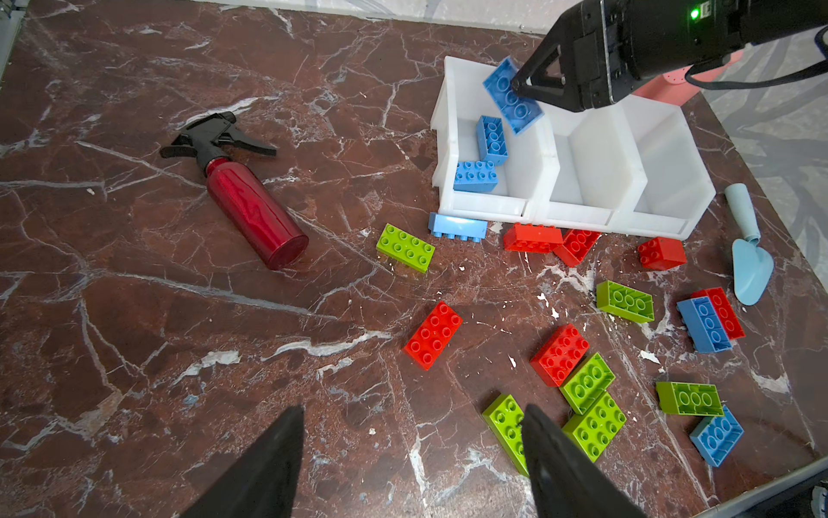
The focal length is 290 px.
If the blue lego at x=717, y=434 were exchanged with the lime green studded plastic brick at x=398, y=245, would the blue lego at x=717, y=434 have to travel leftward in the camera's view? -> yes
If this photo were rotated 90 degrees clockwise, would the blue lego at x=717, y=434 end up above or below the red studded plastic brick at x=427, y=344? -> below
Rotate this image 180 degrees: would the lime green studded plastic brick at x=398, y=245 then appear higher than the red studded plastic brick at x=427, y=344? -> no
